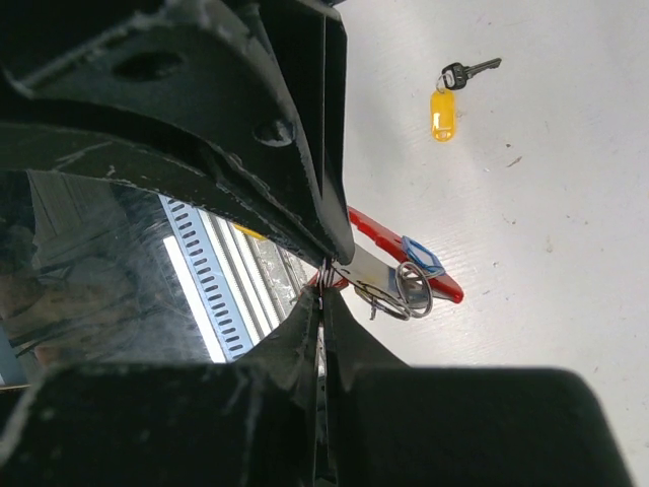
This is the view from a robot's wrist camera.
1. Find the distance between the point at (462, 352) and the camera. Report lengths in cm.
about 40.3 centimetres
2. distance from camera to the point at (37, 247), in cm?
about 49.6 centimetres
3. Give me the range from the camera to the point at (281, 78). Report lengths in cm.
about 6.7 centimetres
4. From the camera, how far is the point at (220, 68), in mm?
about 52 millimetres
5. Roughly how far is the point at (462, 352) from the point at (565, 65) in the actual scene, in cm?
about 28.5 centimetres
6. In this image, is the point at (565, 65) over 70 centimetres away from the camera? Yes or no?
no
